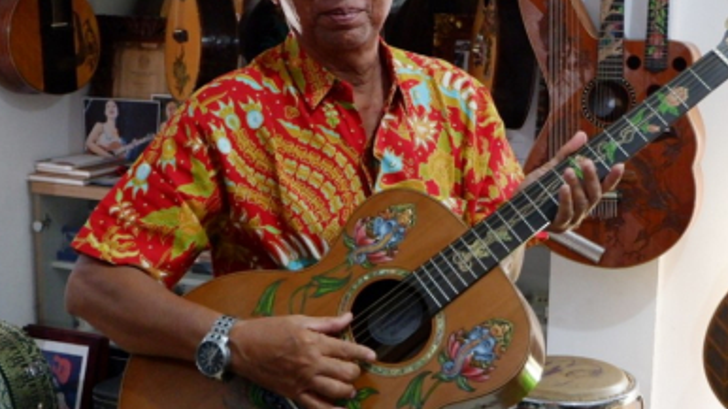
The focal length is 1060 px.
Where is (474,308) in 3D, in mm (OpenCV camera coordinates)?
(150, 140, 1432)

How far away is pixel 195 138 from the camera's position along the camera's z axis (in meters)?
1.45

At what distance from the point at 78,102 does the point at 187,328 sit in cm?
264

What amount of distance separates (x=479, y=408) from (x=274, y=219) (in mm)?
384

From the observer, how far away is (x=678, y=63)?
2.55 m

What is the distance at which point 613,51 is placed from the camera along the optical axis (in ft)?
8.51

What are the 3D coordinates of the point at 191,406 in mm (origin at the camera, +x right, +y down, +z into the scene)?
(-242, 283, 1512)

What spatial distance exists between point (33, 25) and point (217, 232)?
7.26ft

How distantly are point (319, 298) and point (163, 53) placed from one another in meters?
2.40

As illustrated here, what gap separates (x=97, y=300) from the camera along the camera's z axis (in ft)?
4.90

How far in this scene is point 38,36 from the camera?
352 cm

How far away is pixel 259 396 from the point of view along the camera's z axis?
148 cm

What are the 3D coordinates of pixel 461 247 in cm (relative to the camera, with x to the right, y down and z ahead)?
(13, 6, 145)

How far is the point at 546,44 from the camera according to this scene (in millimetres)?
2666

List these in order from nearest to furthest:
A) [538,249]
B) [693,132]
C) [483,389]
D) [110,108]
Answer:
1. [483,389]
2. [693,132]
3. [538,249]
4. [110,108]

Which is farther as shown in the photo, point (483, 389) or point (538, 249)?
point (538, 249)

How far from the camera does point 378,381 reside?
4.72 ft

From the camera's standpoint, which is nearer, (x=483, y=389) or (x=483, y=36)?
(x=483, y=389)

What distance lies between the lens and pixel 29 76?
3.51 metres

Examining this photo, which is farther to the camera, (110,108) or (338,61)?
(110,108)

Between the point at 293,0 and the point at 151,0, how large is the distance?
92.0 inches

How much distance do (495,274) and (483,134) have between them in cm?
23

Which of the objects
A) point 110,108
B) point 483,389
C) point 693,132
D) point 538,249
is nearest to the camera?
point 483,389
